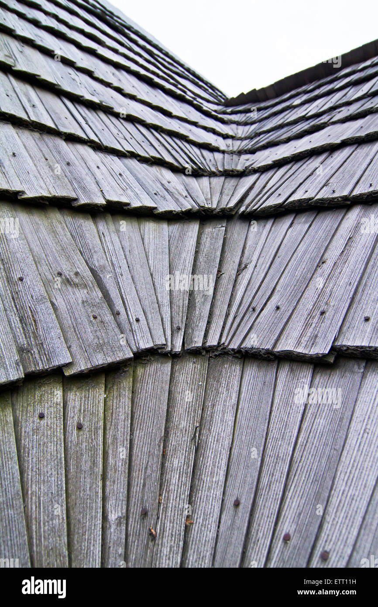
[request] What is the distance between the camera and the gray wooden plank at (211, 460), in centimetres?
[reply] About 61.7cm.
